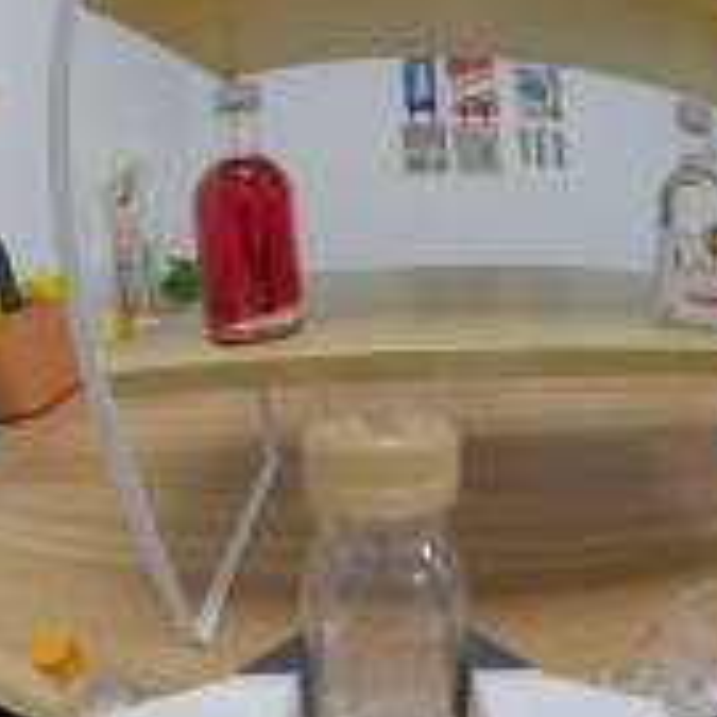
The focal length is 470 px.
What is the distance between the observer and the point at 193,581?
0.840 feet

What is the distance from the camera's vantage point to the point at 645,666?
0.349 feet

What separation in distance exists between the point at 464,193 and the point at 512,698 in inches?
77.60

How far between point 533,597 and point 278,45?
36.3 cm

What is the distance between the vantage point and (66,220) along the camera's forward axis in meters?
0.134

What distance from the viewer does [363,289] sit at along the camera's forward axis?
256mm

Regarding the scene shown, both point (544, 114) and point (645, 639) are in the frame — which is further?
point (544, 114)

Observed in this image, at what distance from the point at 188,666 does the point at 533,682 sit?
0.196 metres

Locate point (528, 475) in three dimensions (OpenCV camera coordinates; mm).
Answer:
(135, 91, 344)

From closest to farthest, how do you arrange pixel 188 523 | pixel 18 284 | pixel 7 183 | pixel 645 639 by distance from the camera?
pixel 645 639
pixel 188 523
pixel 18 284
pixel 7 183

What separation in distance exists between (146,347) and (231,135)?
0.091 metres

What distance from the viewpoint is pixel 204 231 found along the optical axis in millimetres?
155

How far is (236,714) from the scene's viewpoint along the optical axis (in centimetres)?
6.8

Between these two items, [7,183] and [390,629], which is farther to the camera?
[7,183]

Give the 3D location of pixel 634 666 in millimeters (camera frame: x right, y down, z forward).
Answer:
(99, 107, 115)

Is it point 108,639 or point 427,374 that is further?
point 108,639

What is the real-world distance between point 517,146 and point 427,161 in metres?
0.398

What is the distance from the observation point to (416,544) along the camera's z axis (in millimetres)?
88

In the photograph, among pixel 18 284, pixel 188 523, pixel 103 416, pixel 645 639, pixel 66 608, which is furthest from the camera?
pixel 18 284

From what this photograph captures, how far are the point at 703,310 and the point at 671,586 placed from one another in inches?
6.92

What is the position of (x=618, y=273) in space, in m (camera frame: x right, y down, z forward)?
(0.187, -0.066, 0.297)

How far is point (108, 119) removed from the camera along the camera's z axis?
47.80 inches

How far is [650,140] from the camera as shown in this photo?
5.416 feet
